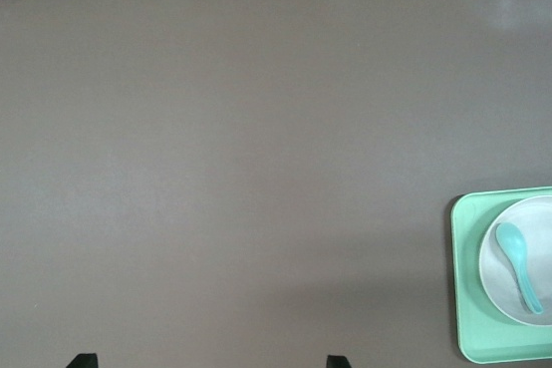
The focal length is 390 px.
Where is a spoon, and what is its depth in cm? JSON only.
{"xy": [510, 239], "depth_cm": 57.8}
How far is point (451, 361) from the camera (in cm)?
59.9
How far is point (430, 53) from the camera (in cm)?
58.8
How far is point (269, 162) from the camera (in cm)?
59.1
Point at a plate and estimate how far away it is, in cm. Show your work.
Pixel: (530, 214)
Opposite edges: (515, 203), (515, 320)
Apparent size = 320 - 203 = 117 px
True size: about 17.7 cm
Depth = focal length * true size / apparent size = 390 * 17.7 / 117 = 59.0 cm
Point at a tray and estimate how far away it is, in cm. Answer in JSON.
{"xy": [490, 337], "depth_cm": 59.7}
